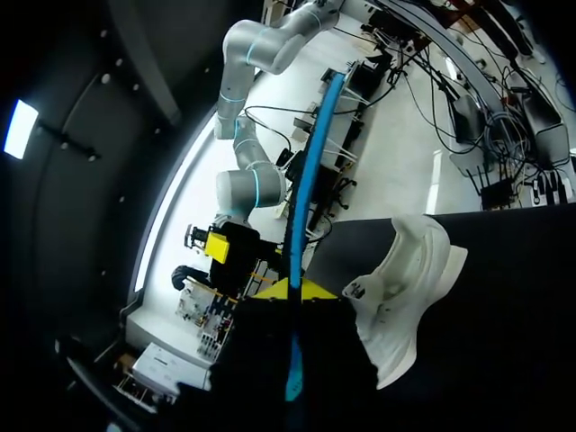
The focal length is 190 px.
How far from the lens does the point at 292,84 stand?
11.896ft

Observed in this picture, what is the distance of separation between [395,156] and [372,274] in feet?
7.058

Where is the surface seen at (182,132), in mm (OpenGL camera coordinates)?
(-2080, 1497, -2925)

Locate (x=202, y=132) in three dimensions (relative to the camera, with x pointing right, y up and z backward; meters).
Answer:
(-1.527, 1.340, -2.753)

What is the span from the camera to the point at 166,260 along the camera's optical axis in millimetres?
3050

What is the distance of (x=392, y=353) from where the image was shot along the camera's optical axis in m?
0.161

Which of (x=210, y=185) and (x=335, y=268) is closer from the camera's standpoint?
(x=335, y=268)

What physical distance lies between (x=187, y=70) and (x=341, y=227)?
4.069 meters

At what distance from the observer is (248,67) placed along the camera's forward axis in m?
0.391

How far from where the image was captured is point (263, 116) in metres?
3.476

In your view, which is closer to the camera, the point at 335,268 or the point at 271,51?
the point at 271,51

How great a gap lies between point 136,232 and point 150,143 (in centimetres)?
171.4

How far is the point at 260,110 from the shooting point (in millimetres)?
3477

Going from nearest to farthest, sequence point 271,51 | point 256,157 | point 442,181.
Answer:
point 271,51, point 256,157, point 442,181

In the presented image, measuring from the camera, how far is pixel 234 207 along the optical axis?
426mm

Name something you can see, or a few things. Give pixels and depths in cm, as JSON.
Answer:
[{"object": "insole", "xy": [310, 179], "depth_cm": 9.4}]

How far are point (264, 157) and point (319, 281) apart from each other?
1.374 ft

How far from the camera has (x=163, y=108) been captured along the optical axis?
7.021 feet
